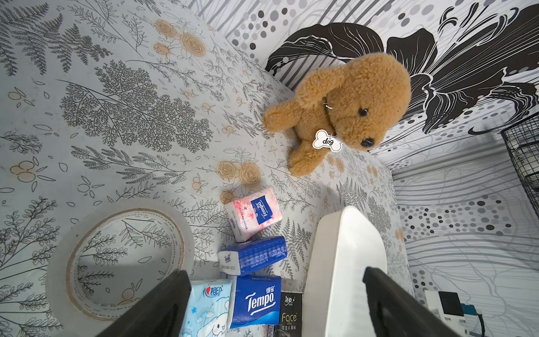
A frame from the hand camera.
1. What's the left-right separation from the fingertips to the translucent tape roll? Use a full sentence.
Laterally, the translucent tape roll lies away from the gripper tips by 15.3cm to the left.
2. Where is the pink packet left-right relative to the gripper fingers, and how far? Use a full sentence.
With respect to the gripper tips, the lateral displacement of the pink packet is 2.6cm to the left.
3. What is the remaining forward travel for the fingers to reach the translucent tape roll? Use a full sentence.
Counting only the direction the gripper points, the translucent tape roll is ahead of the jaw tips by 6.8cm.
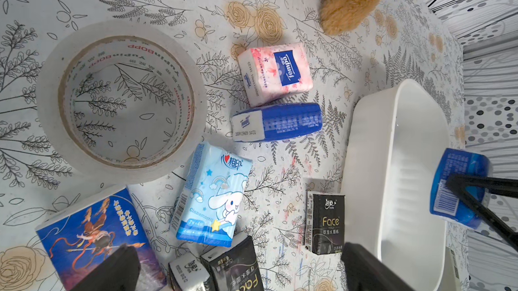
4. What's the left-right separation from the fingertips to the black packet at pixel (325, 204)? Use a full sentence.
Laterally, the black packet at pixel (325, 204) lies away from the gripper tips by 10.1cm to the right.
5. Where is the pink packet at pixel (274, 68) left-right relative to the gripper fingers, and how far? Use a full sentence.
With respect to the gripper tips, the lateral displacement of the pink packet at pixel (274, 68) is 3.9cm to the right.
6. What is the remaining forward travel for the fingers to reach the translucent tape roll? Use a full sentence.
Counting only the direction the gripper points, the translucent tape roll is ahead of the jaw tips by 11.1cm.
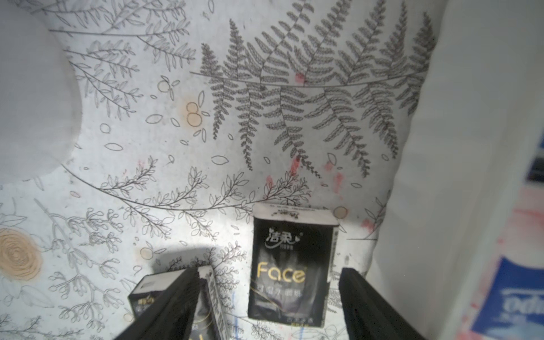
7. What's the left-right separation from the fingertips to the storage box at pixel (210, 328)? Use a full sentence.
Laterally, the storage box at pixel (210, 328) lies away from the gripper tips by 3.7cm to the left.
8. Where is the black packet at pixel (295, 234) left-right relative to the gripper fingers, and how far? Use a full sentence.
With respect to the gripper tips, the lateral displacement of the black packet at pixel (295, 234) is 1.3cm to the right.
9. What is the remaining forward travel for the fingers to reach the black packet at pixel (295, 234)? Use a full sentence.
Counting only the direction the gripper points, the black packet at pixel (295, 234) is ahead of the jaw tips by 1.4cm.
